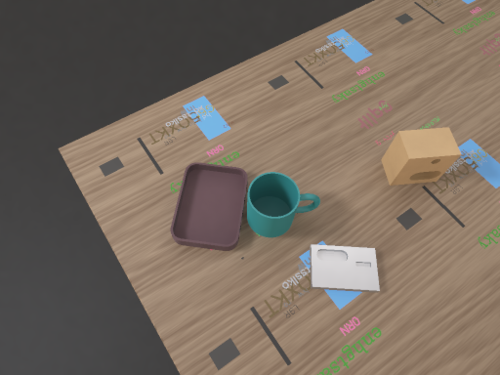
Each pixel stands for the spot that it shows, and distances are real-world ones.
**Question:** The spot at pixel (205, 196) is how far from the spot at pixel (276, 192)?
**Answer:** About 11.6 centimeters.

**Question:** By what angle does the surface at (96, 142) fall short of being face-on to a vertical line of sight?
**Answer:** About 0°.

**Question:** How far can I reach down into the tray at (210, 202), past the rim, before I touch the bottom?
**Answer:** About 1.6 centimeters.

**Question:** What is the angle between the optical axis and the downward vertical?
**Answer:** About 29°.

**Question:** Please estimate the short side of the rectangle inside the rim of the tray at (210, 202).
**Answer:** About 9.7 centimeters.

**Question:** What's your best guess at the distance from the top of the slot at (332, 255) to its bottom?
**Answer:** About 0.7 centimeters.

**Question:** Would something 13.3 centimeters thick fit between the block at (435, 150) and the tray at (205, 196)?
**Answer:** Yes.

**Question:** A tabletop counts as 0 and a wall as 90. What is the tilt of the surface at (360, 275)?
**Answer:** About 0°.

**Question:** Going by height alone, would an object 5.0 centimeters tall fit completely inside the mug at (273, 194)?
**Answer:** Yes.

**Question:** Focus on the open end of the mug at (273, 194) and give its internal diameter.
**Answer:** About 7.0 centimeters.

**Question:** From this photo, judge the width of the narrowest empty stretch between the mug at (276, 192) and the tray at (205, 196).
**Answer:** About 0.6 centimeters.

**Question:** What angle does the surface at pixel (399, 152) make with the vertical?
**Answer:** About 0°.

